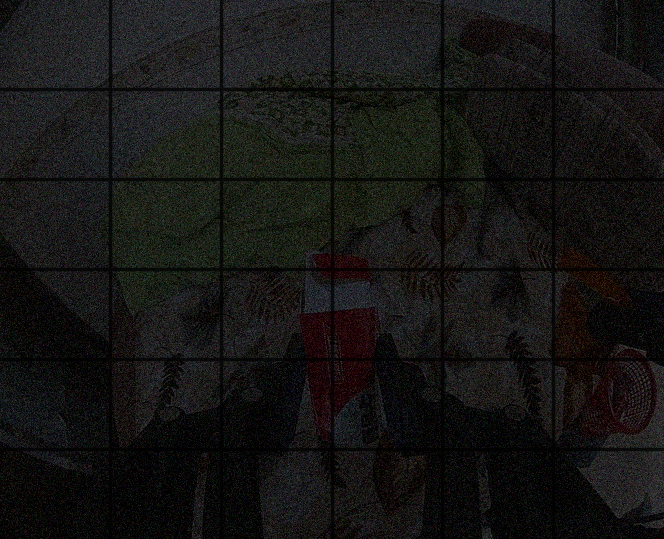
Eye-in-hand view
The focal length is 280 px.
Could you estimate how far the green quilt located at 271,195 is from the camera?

~56.3 centimetres

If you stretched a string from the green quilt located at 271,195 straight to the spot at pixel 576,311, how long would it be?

~55.4 centimetres

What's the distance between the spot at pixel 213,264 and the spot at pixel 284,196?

~21.7 centimetres

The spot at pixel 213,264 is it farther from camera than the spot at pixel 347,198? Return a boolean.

false

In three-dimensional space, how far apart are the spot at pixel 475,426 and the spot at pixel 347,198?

~65.3 centimetres

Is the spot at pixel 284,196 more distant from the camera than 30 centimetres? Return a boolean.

true

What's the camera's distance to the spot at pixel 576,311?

~11.5 centimetres

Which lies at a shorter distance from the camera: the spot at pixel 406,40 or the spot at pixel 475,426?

the spot at pixel 475,426

